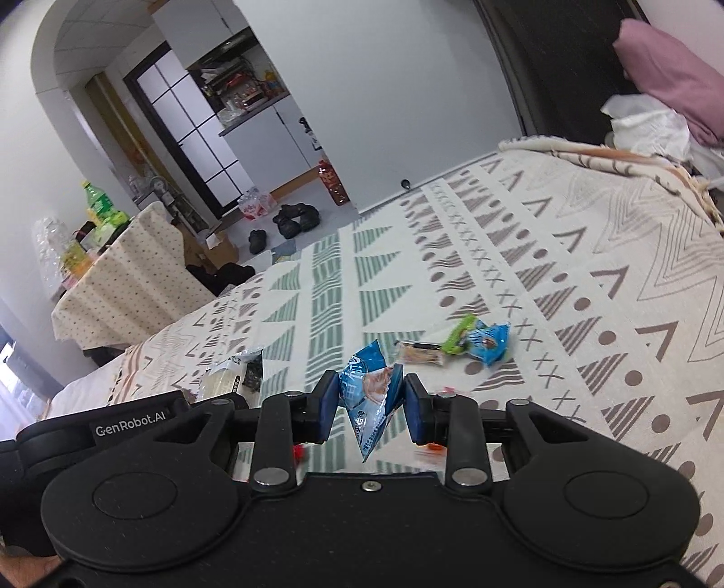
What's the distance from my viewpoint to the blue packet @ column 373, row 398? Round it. 13 centimetres or so.
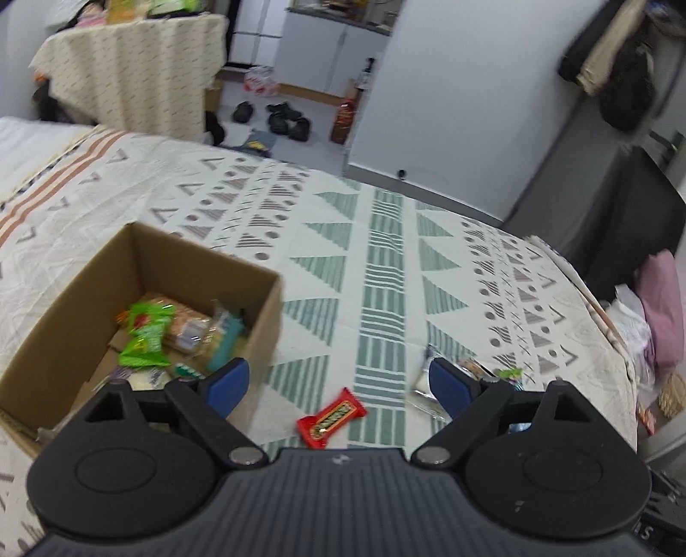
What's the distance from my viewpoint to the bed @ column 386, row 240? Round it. 48 centimetres or so.
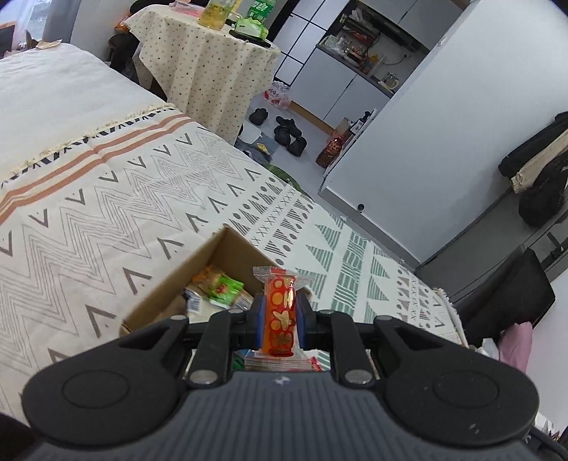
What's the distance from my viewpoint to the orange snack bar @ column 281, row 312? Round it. 13 centimetres or so.
